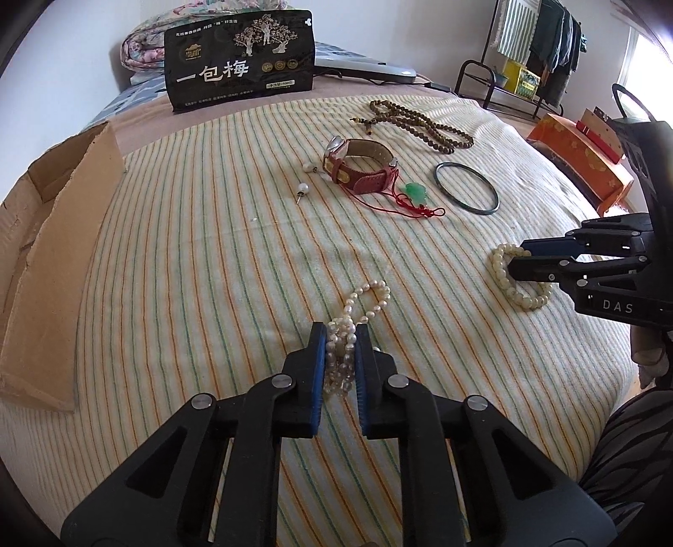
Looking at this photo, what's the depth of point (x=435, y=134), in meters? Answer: 0.269 m.
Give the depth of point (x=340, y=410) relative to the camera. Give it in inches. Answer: 4.1 in.
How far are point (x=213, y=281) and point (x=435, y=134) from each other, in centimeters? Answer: 28.5 cm.
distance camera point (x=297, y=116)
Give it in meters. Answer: 0.268 m.
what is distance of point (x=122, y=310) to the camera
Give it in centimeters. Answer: 11.6 cm.
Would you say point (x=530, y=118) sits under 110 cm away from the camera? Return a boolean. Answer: False
